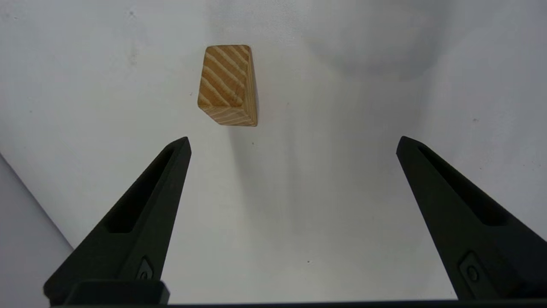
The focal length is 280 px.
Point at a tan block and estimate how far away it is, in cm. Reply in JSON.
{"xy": [227, 101], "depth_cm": 13.9}
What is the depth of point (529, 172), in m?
0.153
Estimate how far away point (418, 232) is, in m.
0.193
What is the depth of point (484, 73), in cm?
13.0
